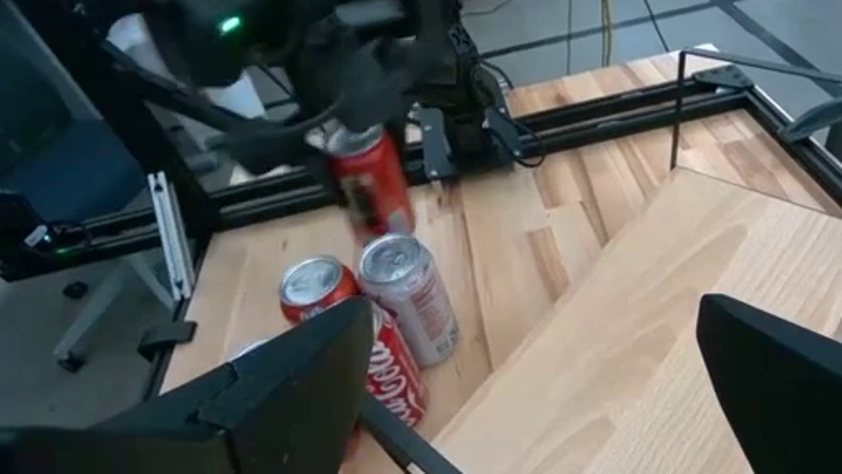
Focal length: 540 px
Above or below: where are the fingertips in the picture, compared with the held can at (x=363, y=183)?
The fingertips appear below the held can at (x=363, y=183) in the picture.
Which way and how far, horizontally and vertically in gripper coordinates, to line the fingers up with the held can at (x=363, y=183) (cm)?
The gripper should go 12.1 centimetres left and 7.6 centimetres down.
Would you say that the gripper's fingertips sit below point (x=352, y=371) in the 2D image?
No.
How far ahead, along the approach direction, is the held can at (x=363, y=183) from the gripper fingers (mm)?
Looks like 348 millimetres.
